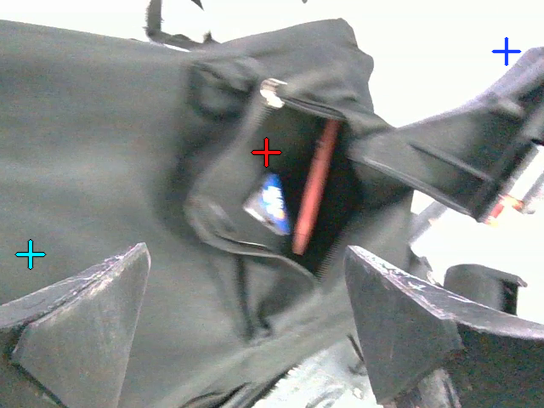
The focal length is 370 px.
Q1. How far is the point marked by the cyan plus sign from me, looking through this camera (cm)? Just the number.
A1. 20.5

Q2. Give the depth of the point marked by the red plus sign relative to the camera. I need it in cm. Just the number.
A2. 31.3

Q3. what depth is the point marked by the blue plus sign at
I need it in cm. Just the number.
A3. 57.8

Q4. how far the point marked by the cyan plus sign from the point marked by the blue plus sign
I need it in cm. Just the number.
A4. 67.6

